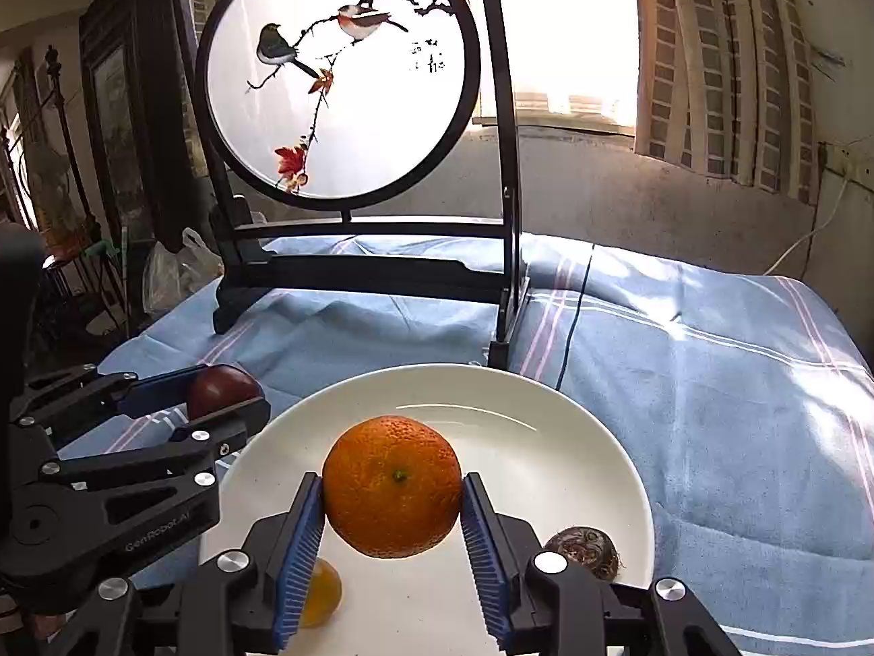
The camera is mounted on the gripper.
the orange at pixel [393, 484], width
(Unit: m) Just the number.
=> 0.039
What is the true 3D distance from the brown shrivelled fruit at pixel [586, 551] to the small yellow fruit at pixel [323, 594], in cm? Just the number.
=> 13.2
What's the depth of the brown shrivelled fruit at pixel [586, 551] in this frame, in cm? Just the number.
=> 18.2
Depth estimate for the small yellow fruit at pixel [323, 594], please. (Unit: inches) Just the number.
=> 7.1
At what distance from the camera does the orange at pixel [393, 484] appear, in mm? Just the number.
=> 109
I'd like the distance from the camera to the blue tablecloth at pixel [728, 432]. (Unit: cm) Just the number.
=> 24.8
